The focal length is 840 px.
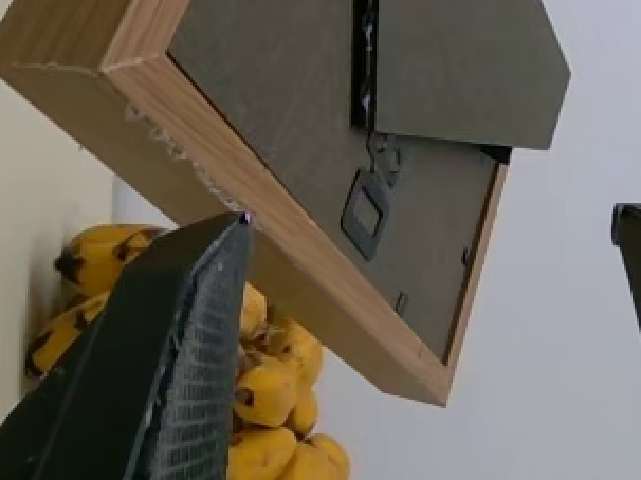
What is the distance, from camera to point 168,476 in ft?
0.22

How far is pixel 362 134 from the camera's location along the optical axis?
179mm

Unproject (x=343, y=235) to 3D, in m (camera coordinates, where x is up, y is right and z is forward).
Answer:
(0.001, 0.005, 0.175)

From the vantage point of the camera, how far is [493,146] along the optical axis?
0.26 m

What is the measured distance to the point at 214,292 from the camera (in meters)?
0.09

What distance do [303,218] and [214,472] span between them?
0.08 m

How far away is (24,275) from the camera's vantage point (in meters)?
0.48

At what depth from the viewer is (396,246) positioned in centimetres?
20.1

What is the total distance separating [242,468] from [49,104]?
39.5cm

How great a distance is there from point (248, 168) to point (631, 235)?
0.208 feet

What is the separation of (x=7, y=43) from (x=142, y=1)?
21mm

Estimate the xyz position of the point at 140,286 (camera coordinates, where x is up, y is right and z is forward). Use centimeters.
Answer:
(-0.4, -1.7, 7.9)

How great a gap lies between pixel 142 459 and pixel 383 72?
12.9 cm

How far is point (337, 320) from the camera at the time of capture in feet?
0.61

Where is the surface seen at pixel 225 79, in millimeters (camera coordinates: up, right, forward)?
(25, -15, 129)

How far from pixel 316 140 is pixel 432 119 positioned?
4.3 centimetres

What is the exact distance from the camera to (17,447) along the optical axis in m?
0.07

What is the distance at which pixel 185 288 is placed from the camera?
0.08m
